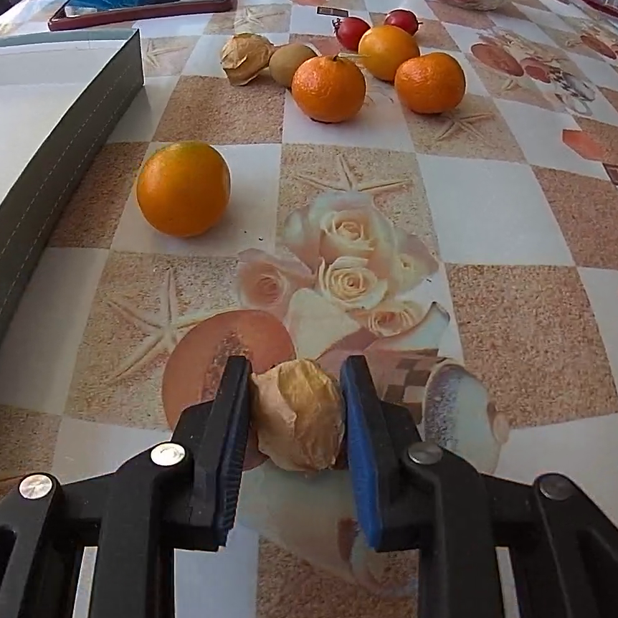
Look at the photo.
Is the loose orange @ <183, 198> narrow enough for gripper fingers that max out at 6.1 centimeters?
yes
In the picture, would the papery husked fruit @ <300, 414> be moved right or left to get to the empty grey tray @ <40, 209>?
left
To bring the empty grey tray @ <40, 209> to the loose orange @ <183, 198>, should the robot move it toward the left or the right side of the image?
right
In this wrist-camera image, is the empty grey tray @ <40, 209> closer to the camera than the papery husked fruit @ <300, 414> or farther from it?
farther
